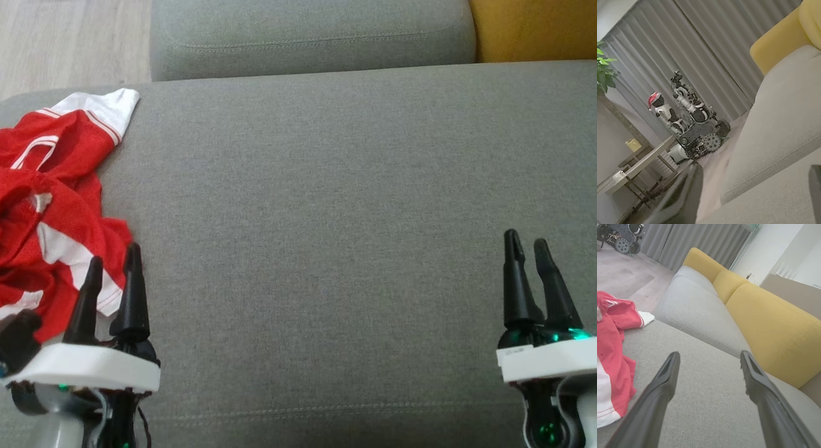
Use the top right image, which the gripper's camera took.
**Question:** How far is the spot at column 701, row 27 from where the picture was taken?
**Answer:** 3.897 m.

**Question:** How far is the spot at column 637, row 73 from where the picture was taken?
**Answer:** 4.352 m.

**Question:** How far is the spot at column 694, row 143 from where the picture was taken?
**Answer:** 3.350 m.

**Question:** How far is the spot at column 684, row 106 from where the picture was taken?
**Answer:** 3.236 m.

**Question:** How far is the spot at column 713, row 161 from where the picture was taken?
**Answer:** 2.742 m.

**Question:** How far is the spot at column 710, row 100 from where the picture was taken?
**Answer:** 4.126 m.

